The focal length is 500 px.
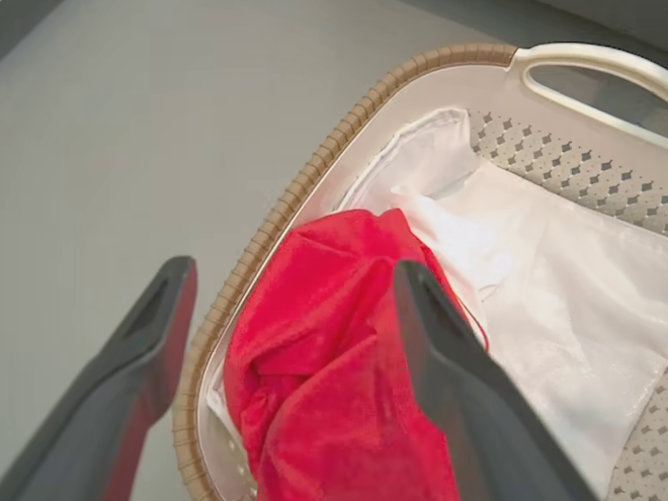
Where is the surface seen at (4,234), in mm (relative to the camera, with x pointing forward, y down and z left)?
(389, -14, 278)

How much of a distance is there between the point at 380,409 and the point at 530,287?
0.138 m

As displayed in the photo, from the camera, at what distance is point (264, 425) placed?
0.692 ft

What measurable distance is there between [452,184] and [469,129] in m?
0.036

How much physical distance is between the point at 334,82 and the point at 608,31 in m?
0.232

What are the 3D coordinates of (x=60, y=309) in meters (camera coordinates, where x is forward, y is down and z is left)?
(0.365, 0.046, 0.213)

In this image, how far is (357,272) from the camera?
235 millimetres

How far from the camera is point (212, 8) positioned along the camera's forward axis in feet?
1.538

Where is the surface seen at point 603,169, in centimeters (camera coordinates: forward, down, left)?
(29.9, -4.7, -15.4)

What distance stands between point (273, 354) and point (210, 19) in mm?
375

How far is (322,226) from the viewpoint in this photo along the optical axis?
0.257m

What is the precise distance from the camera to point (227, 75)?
438 millimetres

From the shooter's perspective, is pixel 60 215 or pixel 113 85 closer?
pixel 60 215

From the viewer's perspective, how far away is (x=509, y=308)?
0.958 feet

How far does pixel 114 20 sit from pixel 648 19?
1.498 ft

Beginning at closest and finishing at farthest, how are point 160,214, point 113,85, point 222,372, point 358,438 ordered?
point 358,438 < point 222,372 < point 160,214 < point 113,85

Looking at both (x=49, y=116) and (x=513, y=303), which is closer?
(x=513, y=303)

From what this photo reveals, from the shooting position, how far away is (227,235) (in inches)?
15.08

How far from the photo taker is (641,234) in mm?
284

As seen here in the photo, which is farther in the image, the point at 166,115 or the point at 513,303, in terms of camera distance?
the point at 166,115

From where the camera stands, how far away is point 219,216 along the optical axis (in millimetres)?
390

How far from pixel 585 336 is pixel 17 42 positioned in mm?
555

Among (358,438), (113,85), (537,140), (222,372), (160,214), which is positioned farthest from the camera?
(113,85)
